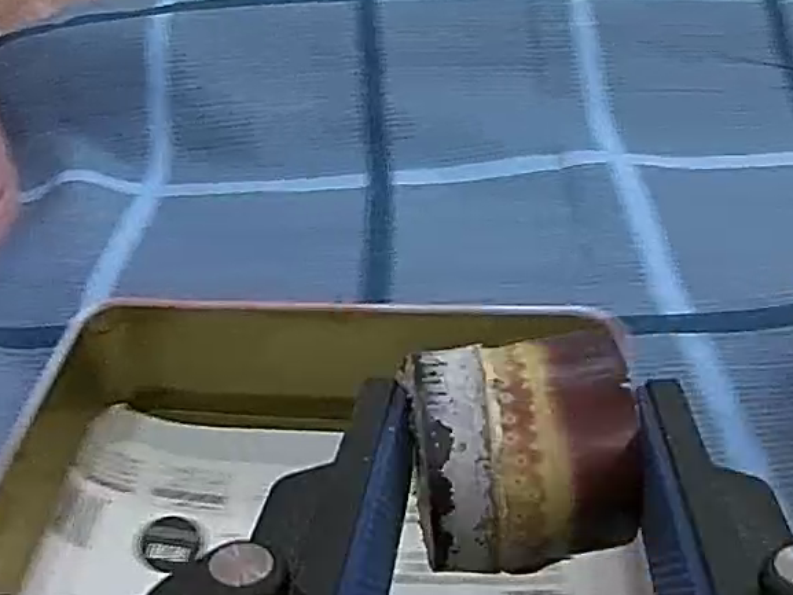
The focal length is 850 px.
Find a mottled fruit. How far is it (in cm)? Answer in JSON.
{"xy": [527, 451], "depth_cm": 10.5}
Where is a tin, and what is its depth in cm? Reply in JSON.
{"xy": [231, 334], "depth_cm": 22.2}
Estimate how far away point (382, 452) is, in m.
0.100
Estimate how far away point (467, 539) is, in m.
0.103
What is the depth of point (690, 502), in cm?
8.8
